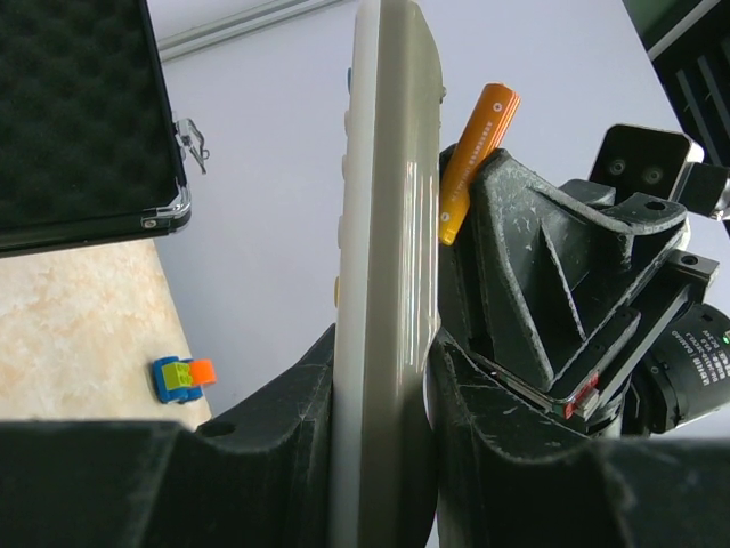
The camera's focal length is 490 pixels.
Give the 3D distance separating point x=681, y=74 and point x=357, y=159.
264.2 cm

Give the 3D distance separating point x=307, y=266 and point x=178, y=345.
24.3 cm

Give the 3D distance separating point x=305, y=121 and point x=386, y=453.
85.2 cm

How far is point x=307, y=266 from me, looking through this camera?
86.2 cm

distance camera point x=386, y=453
9.1 cm

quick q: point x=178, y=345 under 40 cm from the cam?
No

